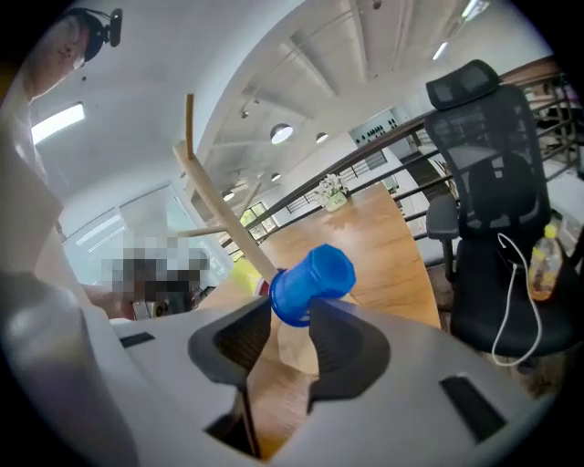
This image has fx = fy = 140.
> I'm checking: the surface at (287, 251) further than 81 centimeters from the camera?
no
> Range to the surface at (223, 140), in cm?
341.0 centimeters
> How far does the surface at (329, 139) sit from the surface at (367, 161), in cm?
194.5 centimeters
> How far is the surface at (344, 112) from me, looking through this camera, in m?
4.418 meters
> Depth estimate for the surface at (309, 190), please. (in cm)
108.9 centimeters
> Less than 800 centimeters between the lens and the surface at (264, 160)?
yes
